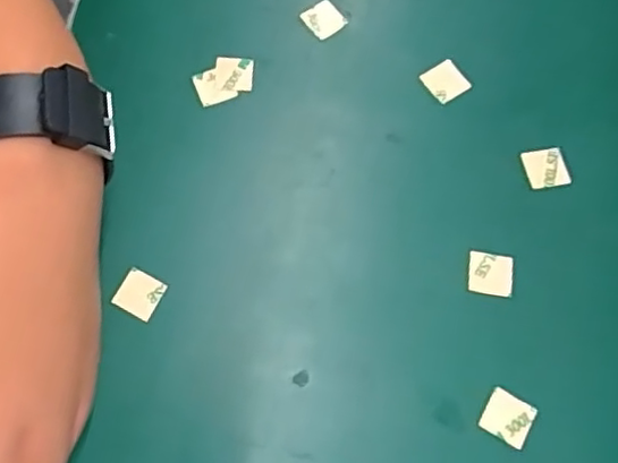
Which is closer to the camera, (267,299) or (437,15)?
(267,299)

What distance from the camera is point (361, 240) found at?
0.282m

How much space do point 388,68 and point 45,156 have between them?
15.9cm

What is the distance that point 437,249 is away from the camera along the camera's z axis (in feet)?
0.933

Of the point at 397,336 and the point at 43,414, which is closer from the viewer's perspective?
the point at 43,414

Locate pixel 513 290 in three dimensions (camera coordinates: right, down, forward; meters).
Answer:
(0.073, 0.021, 0.283)

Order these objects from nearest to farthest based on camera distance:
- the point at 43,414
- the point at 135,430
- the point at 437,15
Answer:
the point at 43,414 < the point at 135,430 < the point at 437,15

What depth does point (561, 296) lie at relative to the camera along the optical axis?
28.4 centimetres

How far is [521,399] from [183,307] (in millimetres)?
123

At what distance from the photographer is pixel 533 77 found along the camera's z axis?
310mm

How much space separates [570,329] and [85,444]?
0.177m

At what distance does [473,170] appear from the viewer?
0.295 m

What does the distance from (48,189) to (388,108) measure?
0.498 feet

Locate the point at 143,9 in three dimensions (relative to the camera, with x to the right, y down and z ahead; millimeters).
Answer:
(-71, -96, 298)

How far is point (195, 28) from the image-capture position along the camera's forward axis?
0.300m

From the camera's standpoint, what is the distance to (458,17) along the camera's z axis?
314 mm

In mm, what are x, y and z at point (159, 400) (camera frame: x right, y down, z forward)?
(-54, 59, 258)

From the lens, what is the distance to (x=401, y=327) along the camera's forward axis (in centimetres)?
27.5

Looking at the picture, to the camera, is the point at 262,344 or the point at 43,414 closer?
the point at 43,414

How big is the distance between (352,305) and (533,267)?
0.228 feet

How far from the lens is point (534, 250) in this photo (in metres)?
0.289

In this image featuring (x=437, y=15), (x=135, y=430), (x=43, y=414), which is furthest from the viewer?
(x=437, y=15)

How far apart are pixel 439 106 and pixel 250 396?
0.138 m
